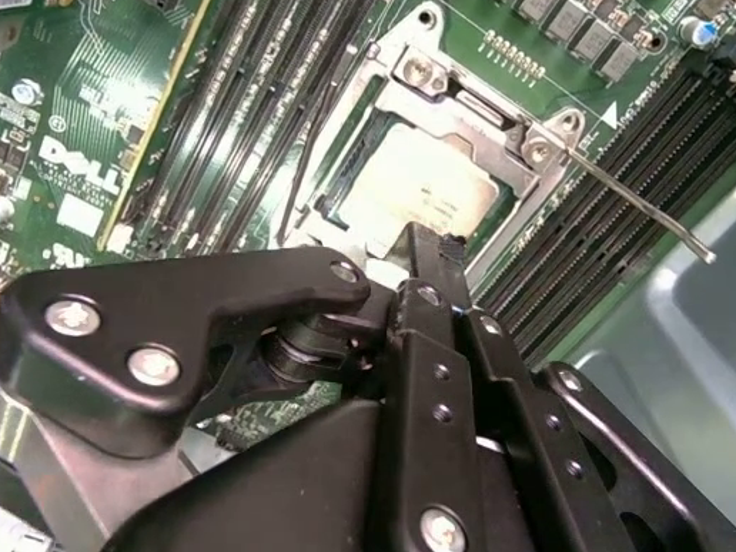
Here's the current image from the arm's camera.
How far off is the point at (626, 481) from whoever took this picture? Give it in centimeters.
The camera is 10.1 cm from the point at (626, 481).
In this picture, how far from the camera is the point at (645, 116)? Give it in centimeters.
Roughly 17.5 cm from the viewpoint.
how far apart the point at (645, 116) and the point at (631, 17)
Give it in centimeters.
I'd say 3.0 cm.
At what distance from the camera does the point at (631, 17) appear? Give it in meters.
0.163 m or so.
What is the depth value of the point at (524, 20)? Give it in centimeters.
Around 16.5 cm.
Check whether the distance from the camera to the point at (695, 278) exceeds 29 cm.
No
